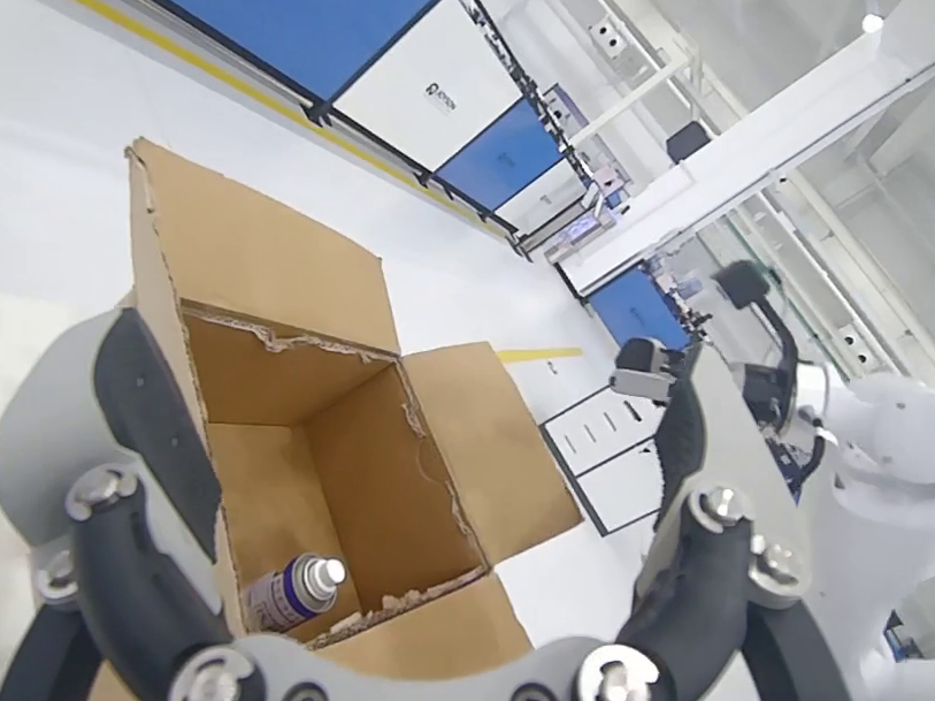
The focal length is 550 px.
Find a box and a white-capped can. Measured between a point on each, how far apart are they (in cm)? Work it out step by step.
Box: at (415, 469), depth ~ 56.0 cm
White-capped can: at (293, 595), depth ~ 39.4 cm
Gap in the image plane ~ 10.1 cm
Depth gap = 56.0 - 39.4 = 16.6 cm
Straight-line distance = sqrt(gap in the image plane**2 + depth gap**2) = sqrt(10.1**2 + 16.6**2) = 19.4 cm
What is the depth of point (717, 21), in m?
6.859
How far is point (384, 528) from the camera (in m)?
0.566
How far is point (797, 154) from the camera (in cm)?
618.9
